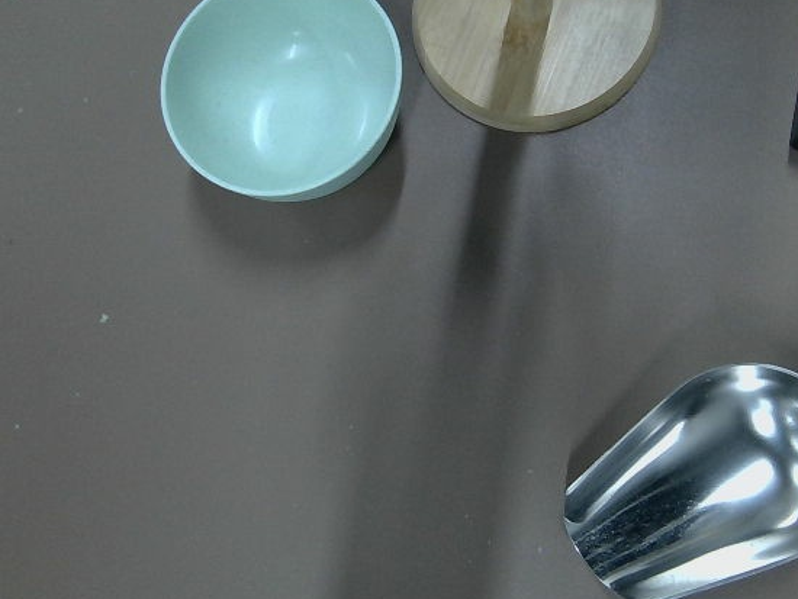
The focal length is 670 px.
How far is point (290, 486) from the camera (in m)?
0.39
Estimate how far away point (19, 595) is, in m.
0.39
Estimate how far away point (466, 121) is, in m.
0.41
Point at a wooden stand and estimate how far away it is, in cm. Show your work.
Pixel: (530, 55)
Edge pixels: (418, 55), (649, 55)
Span in the image = 649 - 418 = 231 px
True span: about 13.7 cm
Distance = focal length * true span / span in the image = 670 * 13.7 / 231 = 39.7 cm
